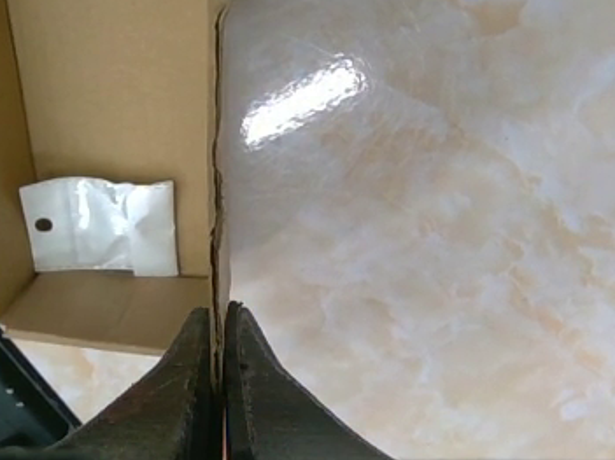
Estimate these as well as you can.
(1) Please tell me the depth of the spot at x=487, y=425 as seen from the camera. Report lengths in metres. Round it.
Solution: 0.39 metres
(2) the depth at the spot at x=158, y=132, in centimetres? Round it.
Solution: 29 centimetres
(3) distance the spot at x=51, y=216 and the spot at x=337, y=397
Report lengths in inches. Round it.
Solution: 7 inches
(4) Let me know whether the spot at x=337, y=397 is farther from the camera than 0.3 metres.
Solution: yes
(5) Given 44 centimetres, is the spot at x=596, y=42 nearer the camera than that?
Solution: yes
